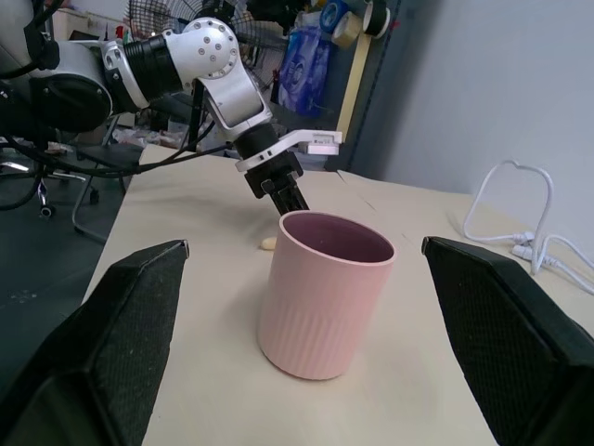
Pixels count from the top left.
What's the range from the camera to the mug at pixel x=324, y=292? Measure in meters. Roughly is fine. About 0.22 m.
At what distance from the camera does the spot at pixel x=136, y=184 appear? Measure in meters. Roughly is fine. About 0.48 m.
From the camera's point of view, is the spot at pixel x=143, y=175 or the spot at pixel x=122, y=88 farther away? The spot at pixel x=143, y=175.
The spot at pixel x=355, y=37 — depth? Measure in meters. Roughly is fine. About 1.21 m.
